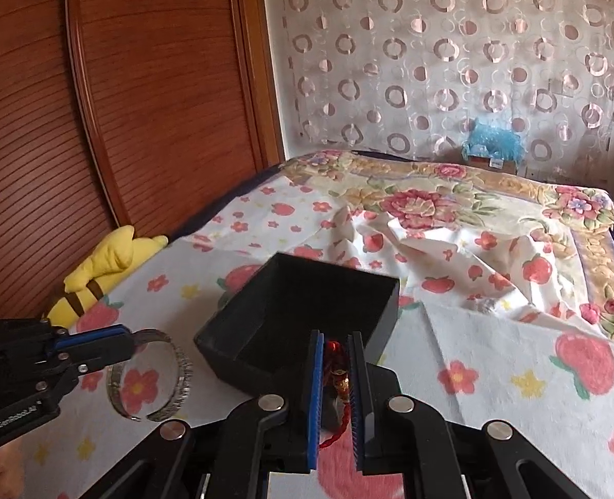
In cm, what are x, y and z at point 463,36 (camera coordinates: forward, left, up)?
(135.8, -86.4, 124.8)

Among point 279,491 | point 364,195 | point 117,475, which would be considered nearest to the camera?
point 117,475

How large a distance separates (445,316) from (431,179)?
3.344 ft

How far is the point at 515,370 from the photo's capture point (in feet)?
0.709

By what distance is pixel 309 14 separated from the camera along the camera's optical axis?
1.694 m

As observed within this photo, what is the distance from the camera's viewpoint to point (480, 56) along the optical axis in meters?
1.382

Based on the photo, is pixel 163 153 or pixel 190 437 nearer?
pixel 190 437

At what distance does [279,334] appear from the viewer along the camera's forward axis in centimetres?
29.6

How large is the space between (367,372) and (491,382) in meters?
0.193

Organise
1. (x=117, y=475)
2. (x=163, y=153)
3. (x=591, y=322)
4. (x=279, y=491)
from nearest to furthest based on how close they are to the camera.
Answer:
(x=117, y=475)
(x=279, y=491)
(x=591, y=322)
(x=163, y=153)

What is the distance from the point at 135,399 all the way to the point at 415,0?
2.104m

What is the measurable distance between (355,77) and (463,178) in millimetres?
1141

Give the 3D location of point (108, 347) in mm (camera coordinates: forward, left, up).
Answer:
(156, 120, -56)

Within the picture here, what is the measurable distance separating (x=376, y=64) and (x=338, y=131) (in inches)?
22.22

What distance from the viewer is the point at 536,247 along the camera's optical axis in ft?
1.924

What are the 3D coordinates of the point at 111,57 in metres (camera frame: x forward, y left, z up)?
(0.664, 0.581, 0.556)

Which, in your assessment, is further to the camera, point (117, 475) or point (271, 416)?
point (271, 416)

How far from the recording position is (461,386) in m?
0.219

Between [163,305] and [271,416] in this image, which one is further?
[163,305]

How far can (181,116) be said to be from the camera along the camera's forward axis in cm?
96.6

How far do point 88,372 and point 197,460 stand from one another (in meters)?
0.128

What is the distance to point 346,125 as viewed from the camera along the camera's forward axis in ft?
6.778

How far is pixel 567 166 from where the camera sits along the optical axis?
4.537 feet
